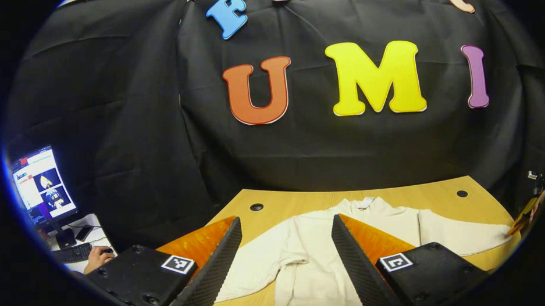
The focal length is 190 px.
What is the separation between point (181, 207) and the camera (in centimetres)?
90.1

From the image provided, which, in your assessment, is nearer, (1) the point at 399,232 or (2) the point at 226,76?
(1) the point at 399,232

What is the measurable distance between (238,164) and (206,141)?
209 mm

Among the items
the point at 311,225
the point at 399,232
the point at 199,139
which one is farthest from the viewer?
the point at 199,139

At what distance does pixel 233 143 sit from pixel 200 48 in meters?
0.545

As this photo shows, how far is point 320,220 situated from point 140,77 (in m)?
1.017

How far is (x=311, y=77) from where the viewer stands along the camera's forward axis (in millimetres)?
581

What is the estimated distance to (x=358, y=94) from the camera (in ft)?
1.746

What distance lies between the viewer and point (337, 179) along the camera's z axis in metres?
0.679

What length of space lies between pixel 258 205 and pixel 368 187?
0.443 meters

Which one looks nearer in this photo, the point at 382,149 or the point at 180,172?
the point at 382,149

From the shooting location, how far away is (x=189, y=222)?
3.064 feet

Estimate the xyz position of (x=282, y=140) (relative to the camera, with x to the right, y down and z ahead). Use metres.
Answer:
(0.040, -0.055, 0.710)

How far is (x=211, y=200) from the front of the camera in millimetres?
997

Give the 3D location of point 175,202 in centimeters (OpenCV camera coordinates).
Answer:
(-52.5, 30.7, 88.2)

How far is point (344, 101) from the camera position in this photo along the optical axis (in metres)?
0.557

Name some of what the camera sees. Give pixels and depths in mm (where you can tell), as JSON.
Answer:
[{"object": "cream long-sleeved garment", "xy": [319, 266], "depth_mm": 344}, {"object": "wooden table", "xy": [429, 196], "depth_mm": 481}, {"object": "monitor", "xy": [40, 184]}]

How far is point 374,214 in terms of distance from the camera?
1.598 feet
